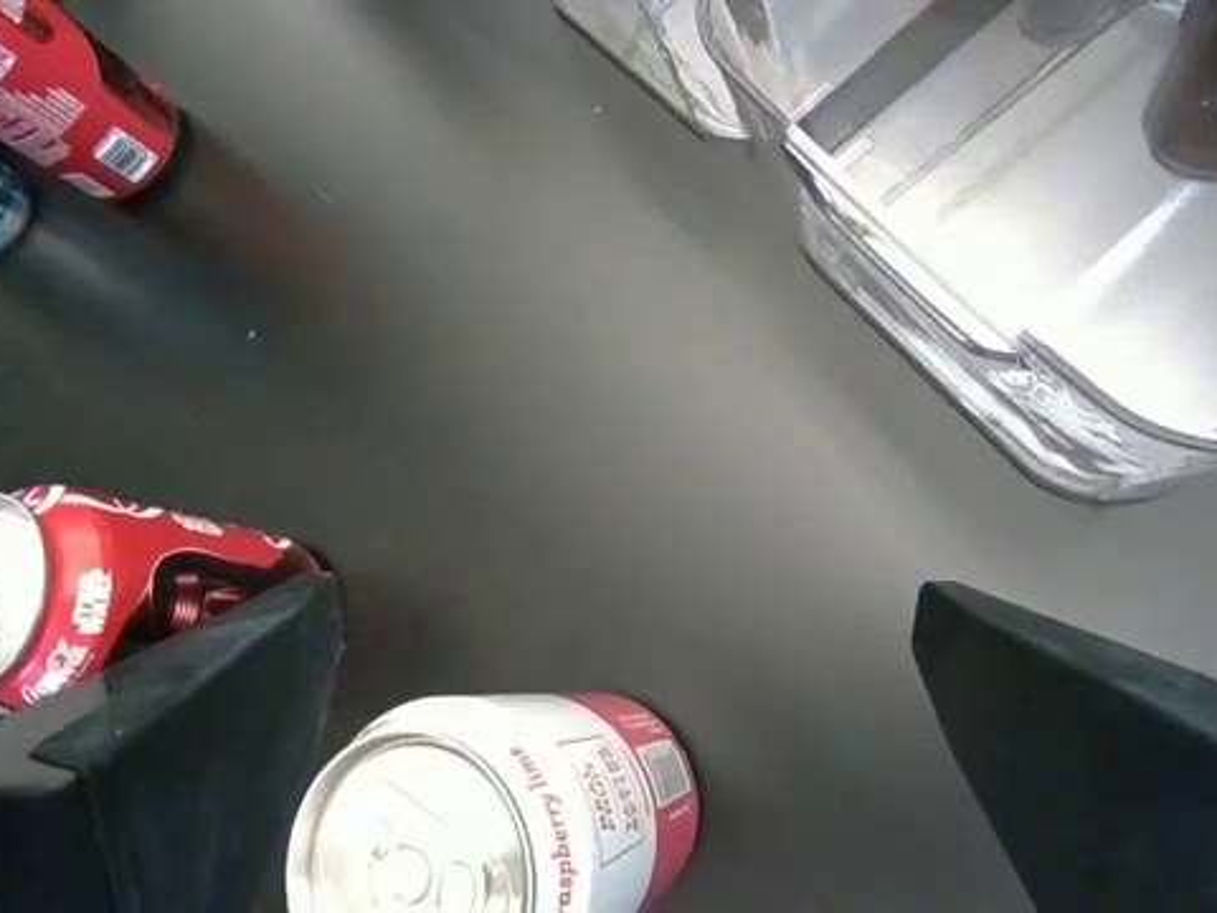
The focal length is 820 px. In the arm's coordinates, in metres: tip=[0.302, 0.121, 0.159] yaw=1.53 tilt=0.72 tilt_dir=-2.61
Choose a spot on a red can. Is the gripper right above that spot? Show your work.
Red can: at (1, 62)
Spot straight below the gripper: (807, 632)
Error right in the image ≈ -0.294 m
Error up in the image ≈ 0.232 m
Image right, in the arm's axes = (cos(yaw), sin(yaw)) = (cos(1.53), sin(1.53)) = (0.041, 0.999)
Image up, in the arm's axes = (-sin(yaw), cos(yaw)) = (-0.999, 0.041)
Move = error right × image right + error up × image up = -0.294 × (0.041, 0.999) + 0.232 × (-0.999, 0.041) = (-0.244, -0.284) m
New position = tip + move = (0.302, 0.121) + (-0.244, -0.284) = (0.058, -0.163) m
Distance to move = √((-0.244)² + (-0.284)²) = 0.374 m
Lined up (within 0.02 m)? 0.374 ≥ 0.02, so no
